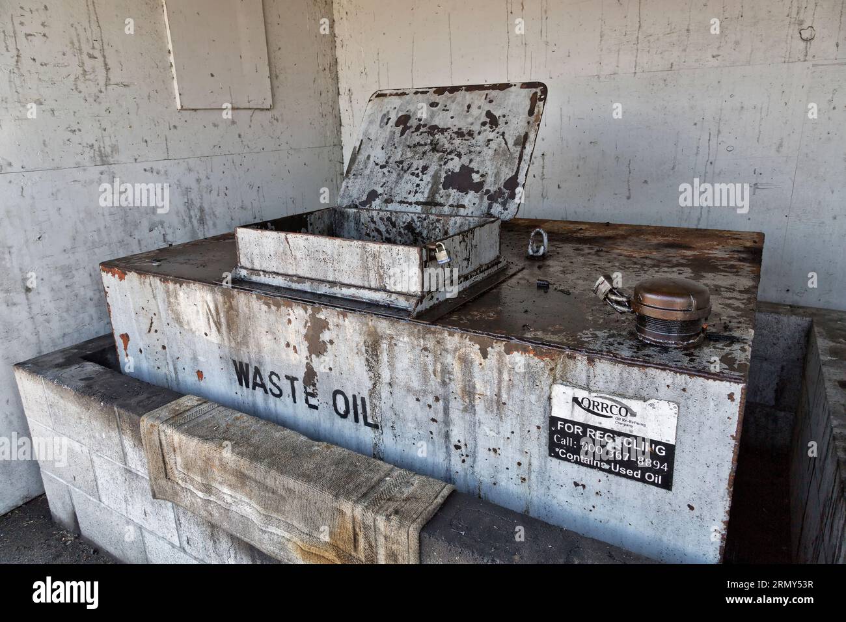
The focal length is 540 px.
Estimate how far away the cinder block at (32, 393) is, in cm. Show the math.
Edges: (25, 362), (39, 422)
Physical size ≈ 26.7 cm
Size in pixels = √((39 − 25)² + (422 − 362)²) = 62 px
Depth = focal length × physical size ÷ size in pixels = 540 × 26.7 ÷ 62 = 232.5 cm
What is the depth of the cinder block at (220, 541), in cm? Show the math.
Edges: (174, 507), (278, 563)
Physical size ≈ 42.3 cm
Size in pixels = √((278 − 174)² + (563 − 507)²) = 118 px
Depth = focal length × physical size ÷ size in pixels = 540 × 42.3 ÷ 118 = 193.6 cm
